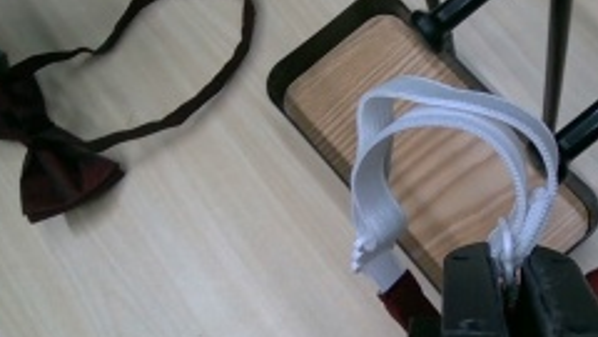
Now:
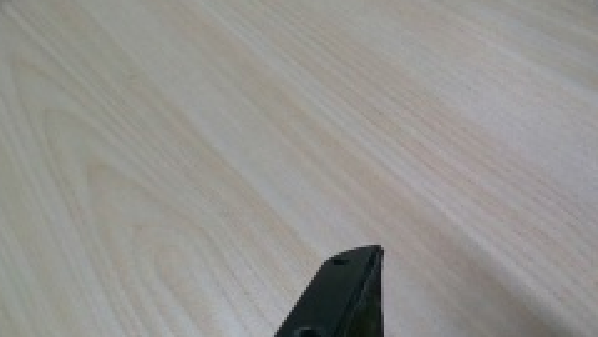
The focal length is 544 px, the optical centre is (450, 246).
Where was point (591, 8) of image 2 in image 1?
out of view
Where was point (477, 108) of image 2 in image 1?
out of view
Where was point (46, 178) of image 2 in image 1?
out of view
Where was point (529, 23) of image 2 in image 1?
out of view
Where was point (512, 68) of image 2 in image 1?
out of view
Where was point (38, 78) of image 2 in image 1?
[126, 311]
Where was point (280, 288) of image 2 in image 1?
out of view
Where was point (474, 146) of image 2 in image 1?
out of view
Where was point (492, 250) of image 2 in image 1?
out of view
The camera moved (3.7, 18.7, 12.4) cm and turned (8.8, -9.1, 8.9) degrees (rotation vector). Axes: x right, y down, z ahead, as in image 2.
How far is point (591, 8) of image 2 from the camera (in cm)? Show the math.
In image 1: out of view, so can't triangulate
Depth ≈ 15.9 cm
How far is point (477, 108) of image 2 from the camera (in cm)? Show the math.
In image 1: out of view, so can't triangulate
Depth ≈ 15.8 cm
